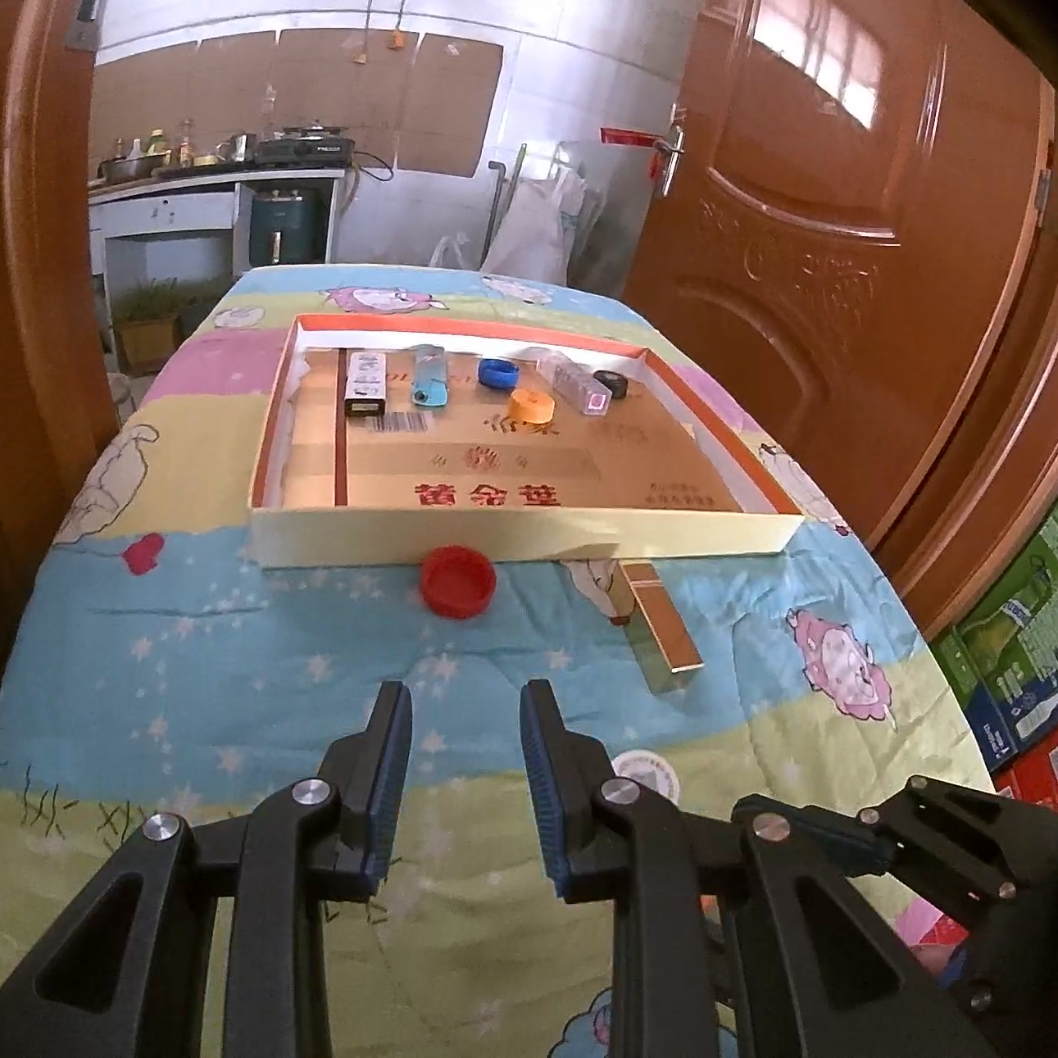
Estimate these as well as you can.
Input: To grasp the red cap seen at x=458, y=582, what opening width is needed?
(A) 3.1 cm
(B) 1.4 cm
(C) 6.8 cm
Output: (A) 3.1 cm
Input: Give me the depth of the pastel sheep-print cloth seen at x=176, y=674.
(A) 4.3 cm
(B) 30.5 cm
(C) 8.2 cm
(D) 15.8 cm
Output: (D) 15.8 cm
